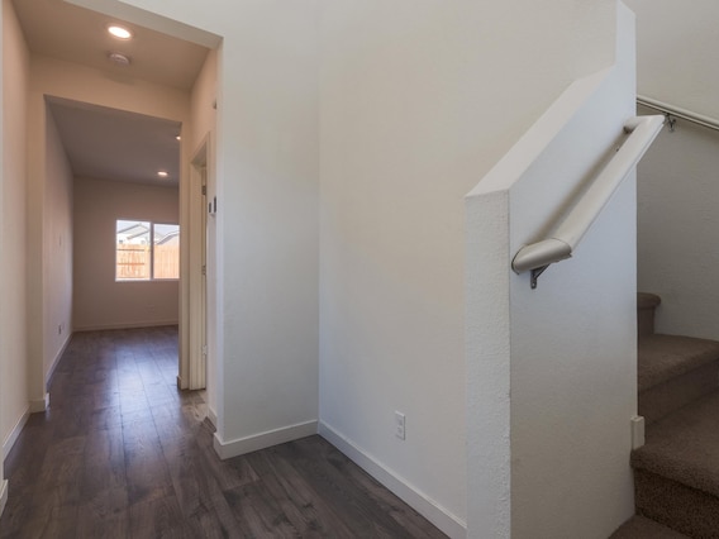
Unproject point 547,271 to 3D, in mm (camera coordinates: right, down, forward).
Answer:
(448, 5, 844)

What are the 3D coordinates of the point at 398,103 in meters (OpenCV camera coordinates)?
(0.20, -0.85, 1.85)

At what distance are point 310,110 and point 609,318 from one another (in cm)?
223

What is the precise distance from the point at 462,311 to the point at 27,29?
11.7ft

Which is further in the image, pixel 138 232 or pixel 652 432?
pixel 138 232

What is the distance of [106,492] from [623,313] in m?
2.48

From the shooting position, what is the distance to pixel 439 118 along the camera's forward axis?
5.29ft

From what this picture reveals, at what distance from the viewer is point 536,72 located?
1253 millimetres

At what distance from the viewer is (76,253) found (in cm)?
692

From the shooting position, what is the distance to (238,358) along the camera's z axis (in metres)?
2.28

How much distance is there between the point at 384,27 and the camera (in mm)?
1940

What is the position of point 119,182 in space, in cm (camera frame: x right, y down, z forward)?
(-459, -166, 724)

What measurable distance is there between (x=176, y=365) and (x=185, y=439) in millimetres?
2293

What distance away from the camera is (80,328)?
22.7 ft

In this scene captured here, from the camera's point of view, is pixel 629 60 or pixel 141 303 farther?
pixel 141 303

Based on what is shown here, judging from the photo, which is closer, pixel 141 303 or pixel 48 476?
pixel 48 476

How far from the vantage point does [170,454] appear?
90.5 inches

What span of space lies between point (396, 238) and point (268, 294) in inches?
39.3

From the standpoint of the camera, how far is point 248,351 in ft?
7.60

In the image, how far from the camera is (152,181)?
717 cm

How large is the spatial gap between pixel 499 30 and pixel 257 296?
1.88m

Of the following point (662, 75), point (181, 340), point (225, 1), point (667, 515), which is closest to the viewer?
point (667, 515)

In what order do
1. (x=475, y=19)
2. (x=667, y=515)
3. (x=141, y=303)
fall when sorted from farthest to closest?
(x=141, y=303), (x=475, y=19), (x=667, y=515)
